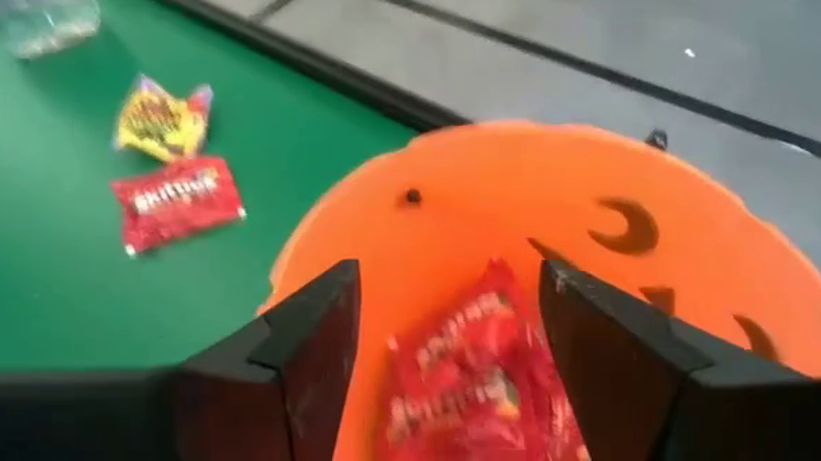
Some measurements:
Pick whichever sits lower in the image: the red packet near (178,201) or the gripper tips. The gripper tips are lower in the image.
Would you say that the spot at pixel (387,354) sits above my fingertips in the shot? Nope.
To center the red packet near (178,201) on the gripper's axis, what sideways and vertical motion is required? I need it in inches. Go 7.0 in to the left and 2.2 in down.
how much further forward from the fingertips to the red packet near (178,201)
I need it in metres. Around 0.214 m forward.
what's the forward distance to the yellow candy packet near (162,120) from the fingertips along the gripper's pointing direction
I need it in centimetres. Around 27.1 cm to go.
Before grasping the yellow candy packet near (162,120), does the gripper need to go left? yep
